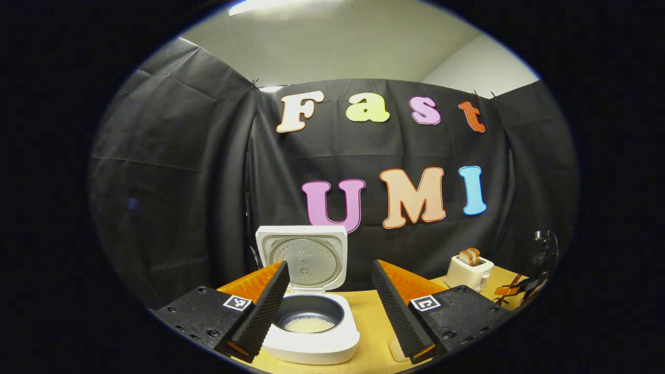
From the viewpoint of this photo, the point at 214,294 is 61 millimetres away.
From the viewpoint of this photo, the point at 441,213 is 709 millimetres away.
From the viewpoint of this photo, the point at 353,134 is 810 millimetres away.
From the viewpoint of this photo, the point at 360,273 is 745 millimetres away.
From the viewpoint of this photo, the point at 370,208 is 763 millimetres away.
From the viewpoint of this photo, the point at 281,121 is 889 millimetres away.
